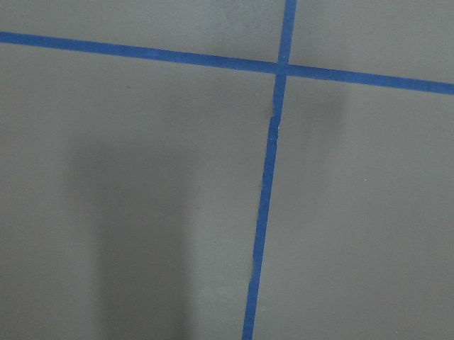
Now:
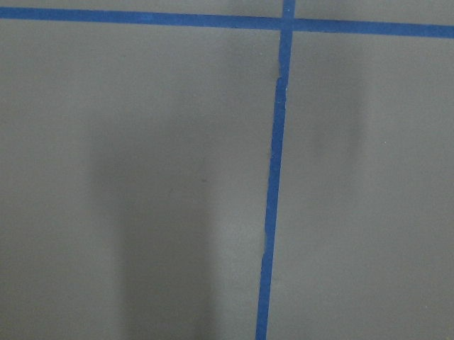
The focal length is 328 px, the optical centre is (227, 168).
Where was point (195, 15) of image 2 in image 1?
[198, 55]
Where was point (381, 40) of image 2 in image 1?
[364, 88]
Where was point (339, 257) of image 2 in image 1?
[320, 284]
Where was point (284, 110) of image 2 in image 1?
[275, 146]
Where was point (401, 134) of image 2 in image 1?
[379, 174]
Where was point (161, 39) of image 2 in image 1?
[165, 74]
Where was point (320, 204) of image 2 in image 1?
[305, 234]
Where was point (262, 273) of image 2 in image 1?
[248, 297]
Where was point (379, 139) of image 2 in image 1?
[360, 177]
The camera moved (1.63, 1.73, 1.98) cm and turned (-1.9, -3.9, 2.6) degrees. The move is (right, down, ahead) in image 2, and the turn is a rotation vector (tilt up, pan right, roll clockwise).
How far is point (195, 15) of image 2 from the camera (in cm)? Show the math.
In image 1: (198, 55)
Lens distortion: small
With the camera's turn undone = (198, 55) rotated by (1.9, 3.9, -2.6) degrees = (215, 44)
Disparity in y = 44 - 15 = 29 px
Pixels from centre = 44 - 168 = -124 px
Depth = (focal length · move down - pixels from centre · move ahead) / disparity = (328 · 1.73 - (-124) · 1.98) / 29 = (567.44 - (-245.52)) / 29 = 812.96 / 29 = 28.0 cm
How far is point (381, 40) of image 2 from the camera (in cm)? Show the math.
In image 1: (364, 88)
Lens distortion: small
With the camera's turn undone = (364, 88) rotated by (1.9, 3.9, -2.6) degrees = (388, 67)
Disparity in y = 67 - 40 = 27 px
Pixels from centre = 67 - 168 = -101 px
Depth = (focal length · move down - pixels from centre · move ahead) / disparity = (328 · 1.73 - (-101) · 1.98) / 27 = (567.44 - (-199.98)) / 27 = 767.42 / 27 = 28.4 cm
